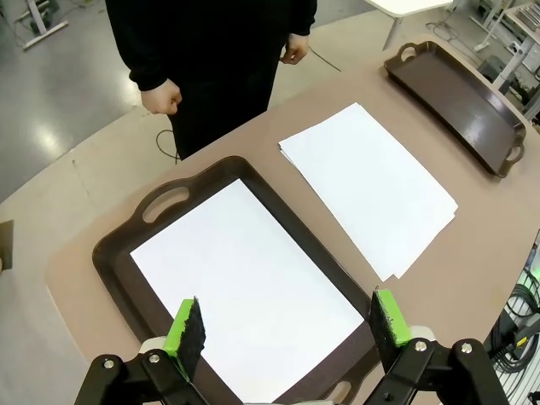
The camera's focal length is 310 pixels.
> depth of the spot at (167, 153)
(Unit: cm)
155.9 cm
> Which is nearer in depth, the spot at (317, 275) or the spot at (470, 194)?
the spot at (317, 275)
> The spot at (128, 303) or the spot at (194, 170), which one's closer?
the spot at (128, 303)
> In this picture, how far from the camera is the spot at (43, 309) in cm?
116.2 cm
